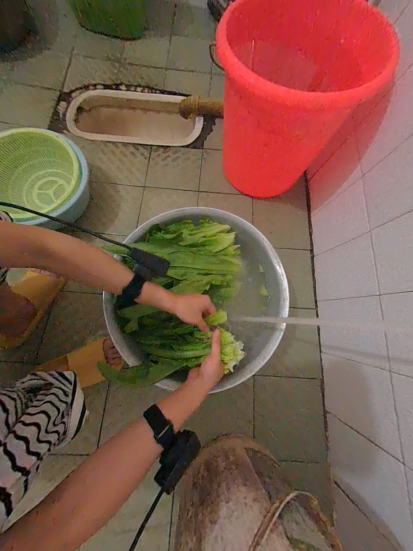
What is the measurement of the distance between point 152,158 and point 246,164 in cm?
37.6

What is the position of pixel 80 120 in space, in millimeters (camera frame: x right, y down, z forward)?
(-571, -706, 796)

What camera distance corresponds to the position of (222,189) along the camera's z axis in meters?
0.65

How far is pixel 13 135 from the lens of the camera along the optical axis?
0.52 meters

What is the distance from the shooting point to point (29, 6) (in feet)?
2.03

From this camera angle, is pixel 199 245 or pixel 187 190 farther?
pixel 187 190

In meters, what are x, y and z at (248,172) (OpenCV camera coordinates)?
(0.176, -0.434, 0.735)

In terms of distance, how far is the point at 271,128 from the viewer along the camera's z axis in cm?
55.7

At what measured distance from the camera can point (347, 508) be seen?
37.0 centimetres

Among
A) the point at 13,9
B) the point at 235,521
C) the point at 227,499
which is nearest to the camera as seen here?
the point at 235,521

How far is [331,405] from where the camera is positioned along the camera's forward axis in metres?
0.47

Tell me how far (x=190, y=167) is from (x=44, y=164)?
48.5 cm

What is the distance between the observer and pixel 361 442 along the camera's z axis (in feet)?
1.37

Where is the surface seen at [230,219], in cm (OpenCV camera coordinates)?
(6.7, -15.4, 48.6)

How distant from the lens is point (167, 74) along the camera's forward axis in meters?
0.81

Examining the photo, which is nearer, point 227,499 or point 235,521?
point 235,521

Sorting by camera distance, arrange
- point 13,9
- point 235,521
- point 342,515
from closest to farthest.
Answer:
point 235,521 < point 342,515 < point 13,9

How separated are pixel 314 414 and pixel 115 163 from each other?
104.4 centimetres

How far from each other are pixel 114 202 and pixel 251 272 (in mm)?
536

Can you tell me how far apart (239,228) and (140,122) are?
2.676 feet

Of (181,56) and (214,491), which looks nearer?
(214,491)

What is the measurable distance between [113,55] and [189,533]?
1546 mm

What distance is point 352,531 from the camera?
345 millimetres
